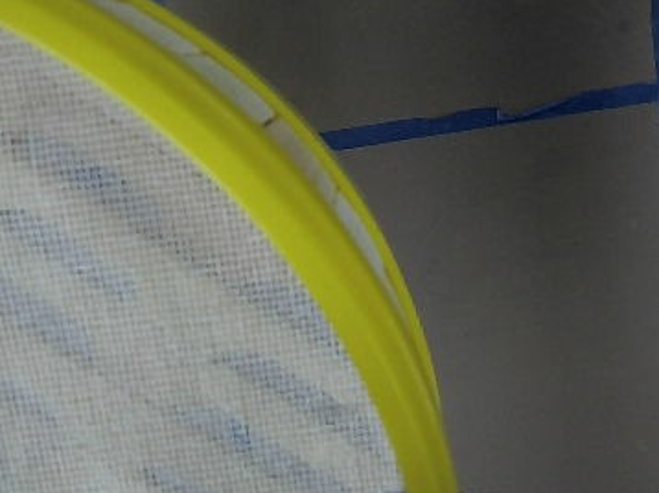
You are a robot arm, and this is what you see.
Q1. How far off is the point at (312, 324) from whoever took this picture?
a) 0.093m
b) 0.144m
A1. b)

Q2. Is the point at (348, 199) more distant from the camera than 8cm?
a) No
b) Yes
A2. b)

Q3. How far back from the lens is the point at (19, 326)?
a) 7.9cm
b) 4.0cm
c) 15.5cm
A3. c)

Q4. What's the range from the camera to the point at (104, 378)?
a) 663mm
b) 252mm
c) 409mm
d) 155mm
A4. d)

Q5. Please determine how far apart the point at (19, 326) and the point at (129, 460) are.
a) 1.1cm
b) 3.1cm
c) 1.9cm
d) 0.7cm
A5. b)

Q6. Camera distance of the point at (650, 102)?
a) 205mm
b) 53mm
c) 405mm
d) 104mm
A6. c)

